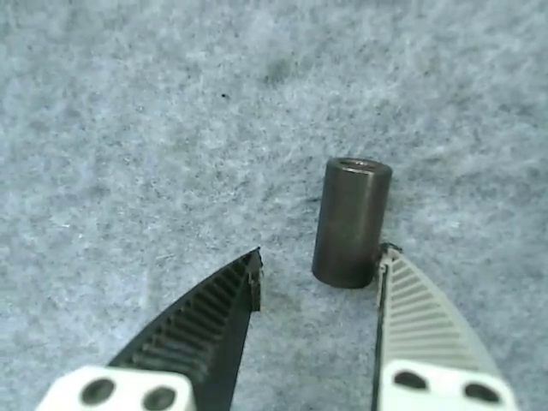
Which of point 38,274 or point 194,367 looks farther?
point 38,274

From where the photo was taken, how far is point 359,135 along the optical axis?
134 millimetres

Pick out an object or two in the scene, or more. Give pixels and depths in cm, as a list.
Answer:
- lone upright sleeve [351, 223]: 12.4 cm

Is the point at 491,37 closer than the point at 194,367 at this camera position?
No

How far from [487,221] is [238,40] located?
10.6 centimetres

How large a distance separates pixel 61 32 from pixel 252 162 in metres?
0.082

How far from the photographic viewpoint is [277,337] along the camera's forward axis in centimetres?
16.2

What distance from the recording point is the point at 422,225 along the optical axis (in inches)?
5.49

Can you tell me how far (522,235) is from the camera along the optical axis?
0.442 ft

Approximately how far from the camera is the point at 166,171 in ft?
0.486

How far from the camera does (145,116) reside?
143 millimetres

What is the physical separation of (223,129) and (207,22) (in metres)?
0.036

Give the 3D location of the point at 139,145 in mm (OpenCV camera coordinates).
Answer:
(-51, -23, 147)

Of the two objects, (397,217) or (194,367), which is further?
(397,217)

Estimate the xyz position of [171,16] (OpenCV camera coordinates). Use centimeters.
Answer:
(-3.5, -6.4, 13.2)

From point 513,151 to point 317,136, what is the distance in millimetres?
65

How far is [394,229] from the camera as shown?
0.141 m

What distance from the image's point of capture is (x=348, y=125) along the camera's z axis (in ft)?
0.439
